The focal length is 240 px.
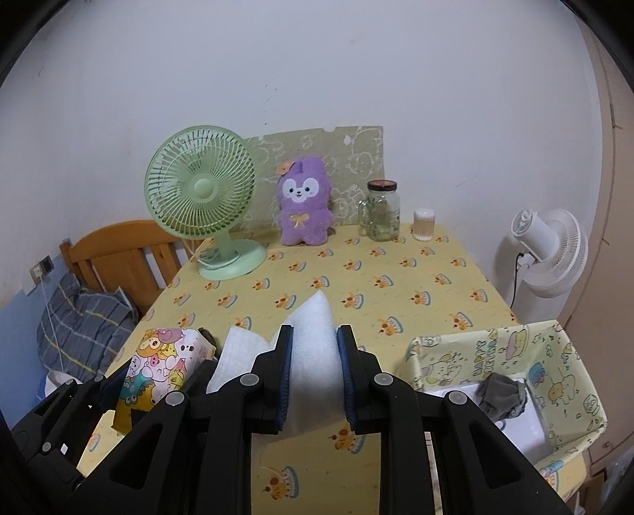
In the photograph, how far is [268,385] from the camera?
0.076m

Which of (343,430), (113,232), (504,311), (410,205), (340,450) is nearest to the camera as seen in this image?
(340,450)

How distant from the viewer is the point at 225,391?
0.070 m

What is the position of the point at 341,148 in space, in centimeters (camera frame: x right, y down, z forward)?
(6.8, -32.0, 57.8)

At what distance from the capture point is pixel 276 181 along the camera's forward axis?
2.082 feet

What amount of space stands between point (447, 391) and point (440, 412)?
0.210m

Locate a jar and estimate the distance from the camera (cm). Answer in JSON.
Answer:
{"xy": [380, 209], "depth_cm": 54.3}

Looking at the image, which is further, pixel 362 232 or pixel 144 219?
pixel 144 219

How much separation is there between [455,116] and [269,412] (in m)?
0.749

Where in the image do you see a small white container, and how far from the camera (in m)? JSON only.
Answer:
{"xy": [424, 224], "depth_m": 0.547}

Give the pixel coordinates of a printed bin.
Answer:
(555, 356)

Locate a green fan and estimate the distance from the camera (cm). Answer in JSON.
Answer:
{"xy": [202, 197], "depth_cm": 37.4}

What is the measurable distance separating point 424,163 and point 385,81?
24.8cm

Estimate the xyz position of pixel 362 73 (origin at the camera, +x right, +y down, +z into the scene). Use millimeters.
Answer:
(120, -502, 460)

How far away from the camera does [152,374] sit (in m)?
0.104

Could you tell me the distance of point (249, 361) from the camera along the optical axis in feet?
0.425

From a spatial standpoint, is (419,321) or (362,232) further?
(362,232)

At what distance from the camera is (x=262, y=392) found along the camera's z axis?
74 mm

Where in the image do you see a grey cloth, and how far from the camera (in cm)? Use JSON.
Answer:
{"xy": [501, 396], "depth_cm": 16.9}

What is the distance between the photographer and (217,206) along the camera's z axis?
0.403m

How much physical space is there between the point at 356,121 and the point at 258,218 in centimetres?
39.0

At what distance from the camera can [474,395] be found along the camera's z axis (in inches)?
8.17

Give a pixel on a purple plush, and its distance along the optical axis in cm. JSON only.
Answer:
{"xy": [302, 202], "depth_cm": 56.1}
